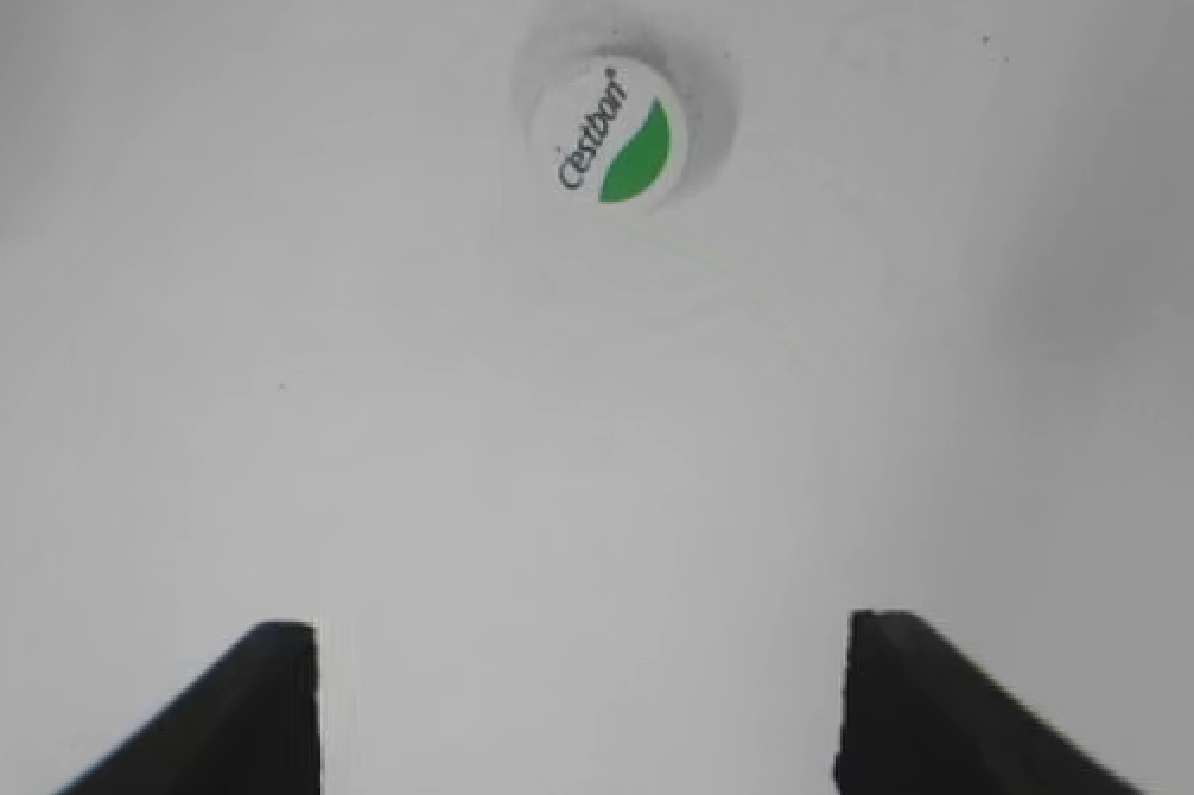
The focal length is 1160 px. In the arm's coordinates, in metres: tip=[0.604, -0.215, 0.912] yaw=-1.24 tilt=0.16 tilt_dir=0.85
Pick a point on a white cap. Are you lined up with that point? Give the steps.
White cap: at (608, 136)
Spot straight below the gripper: (622, 410)
Offset right in the picture ≈ -0.003 m
Offset up in the picture ≈ 0.055 m
Picture right, in the arm's axes = (cos(yaw), sin(yaw)) = (cos(-1.24), sin(-1.24)) = (0.325, -0.946)
Picture up, in the arm's axes = (-sin(yaw), cos(yaw)) = (0.946, 0.325)
Move = offset right * picture right + offset up * picture up = -0.003 * (0.325, -0.946) + 0.055 * (0.946, 0.325) = (0.051, 0.021) m
Goal = tip + move = (0.604, -0.215) + (0.051, 0.021) = (0.655, -0.194) m
Distance to move = sqrt(0.051^2 + 0.021^2) = 0.055 m
Lined up (within 0.02 m)? 0.055 >= 0.02, so no
